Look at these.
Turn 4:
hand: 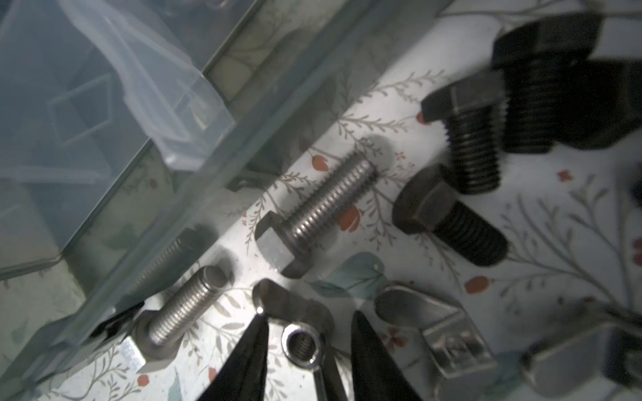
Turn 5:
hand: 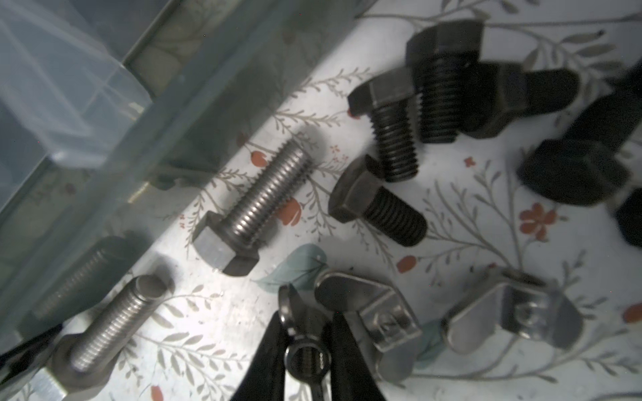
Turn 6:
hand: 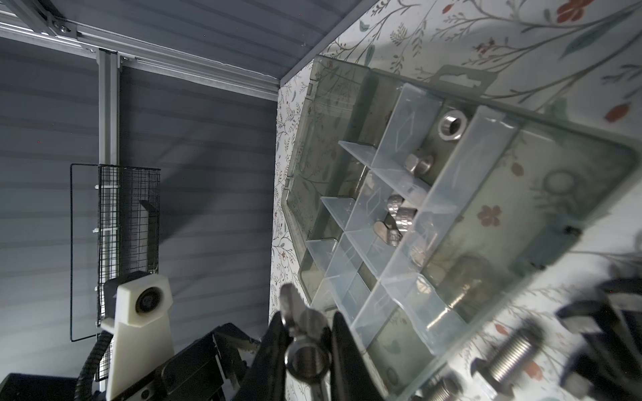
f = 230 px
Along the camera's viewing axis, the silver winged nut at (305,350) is 2.8 in out.
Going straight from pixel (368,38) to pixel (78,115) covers 23.7 in.
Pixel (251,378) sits 2.4 in from the camera.
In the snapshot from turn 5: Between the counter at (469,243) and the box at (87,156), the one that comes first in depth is the box.
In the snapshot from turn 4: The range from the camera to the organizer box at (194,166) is 2.1 in.
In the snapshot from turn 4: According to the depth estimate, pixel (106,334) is 3.7 in from the camera.
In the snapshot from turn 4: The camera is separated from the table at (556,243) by 3.0 in.
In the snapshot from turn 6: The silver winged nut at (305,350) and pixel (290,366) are 0.3 in apart.
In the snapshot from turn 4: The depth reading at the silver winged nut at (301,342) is 3.5 in.
